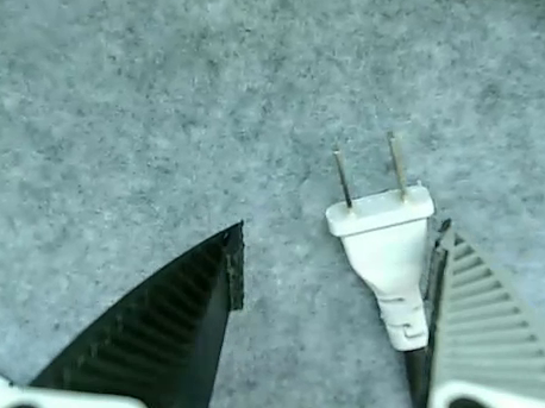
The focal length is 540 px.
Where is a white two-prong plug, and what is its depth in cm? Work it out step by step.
Pixel: (381, 227)
Opposite edges: (351, 264), (427, 222)
Size in the image = √((427 − 351)² + (264 − 222)²) = 87 px
Real size ≈ 2.1 cm
Depth = focal length × real size / size in the image = 540 × 2.1 / 87 = 13.0 cm
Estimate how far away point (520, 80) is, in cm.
12.7
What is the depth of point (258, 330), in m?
0.145
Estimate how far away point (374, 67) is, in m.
0.129
